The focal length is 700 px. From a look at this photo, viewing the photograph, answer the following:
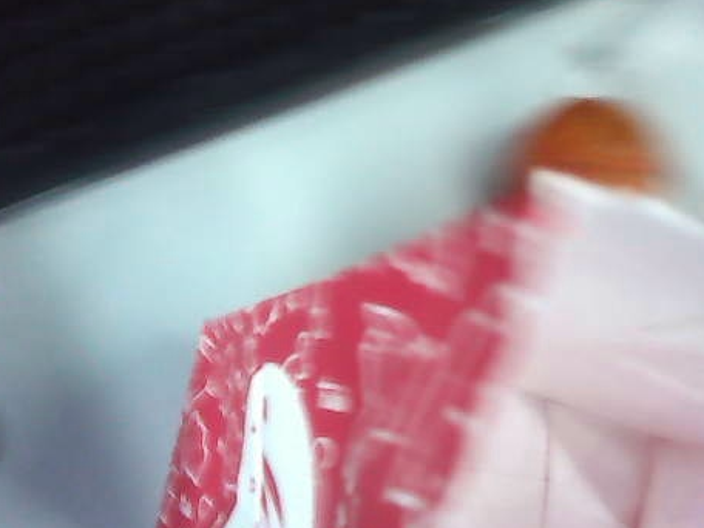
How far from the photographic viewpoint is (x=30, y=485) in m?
0.351

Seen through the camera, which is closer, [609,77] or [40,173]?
[40,173]

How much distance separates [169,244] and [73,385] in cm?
8.5

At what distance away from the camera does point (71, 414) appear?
1.179 feet

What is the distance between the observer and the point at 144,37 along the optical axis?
0.363 m

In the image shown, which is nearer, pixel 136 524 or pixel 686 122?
pixel 136 524

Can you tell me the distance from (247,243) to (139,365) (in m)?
0.083

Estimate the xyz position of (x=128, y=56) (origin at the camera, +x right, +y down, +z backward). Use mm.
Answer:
(-108, -101, -361)

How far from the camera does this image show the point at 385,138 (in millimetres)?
402

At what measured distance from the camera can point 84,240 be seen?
378 millimetres

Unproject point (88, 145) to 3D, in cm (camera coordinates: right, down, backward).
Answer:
(-12.6, -5.6, -35.5)

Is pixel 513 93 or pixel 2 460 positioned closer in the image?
pixel 2 460

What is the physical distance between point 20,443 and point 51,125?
0.155m

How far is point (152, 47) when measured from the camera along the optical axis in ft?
1.190

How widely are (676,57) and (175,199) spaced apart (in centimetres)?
30.8

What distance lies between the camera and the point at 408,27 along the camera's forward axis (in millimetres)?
376

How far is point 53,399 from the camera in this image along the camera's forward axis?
1.182 feet

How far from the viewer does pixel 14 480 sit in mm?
351

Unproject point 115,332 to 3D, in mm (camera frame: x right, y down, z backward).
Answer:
(-120, 35, -369)

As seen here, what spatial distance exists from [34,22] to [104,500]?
23.4 centimetres

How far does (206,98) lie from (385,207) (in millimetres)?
108
